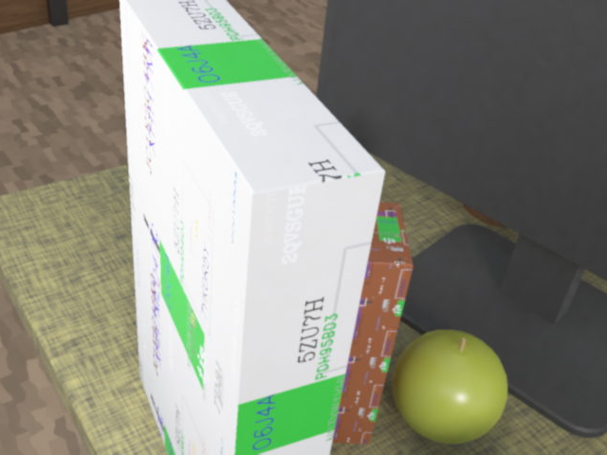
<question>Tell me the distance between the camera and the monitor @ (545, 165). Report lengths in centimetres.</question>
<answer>57.2cm</answer>
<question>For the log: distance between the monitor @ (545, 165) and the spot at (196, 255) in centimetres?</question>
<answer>33.9cm</answer>
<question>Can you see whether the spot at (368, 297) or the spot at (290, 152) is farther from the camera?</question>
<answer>the spot at (368, 297)</answer>
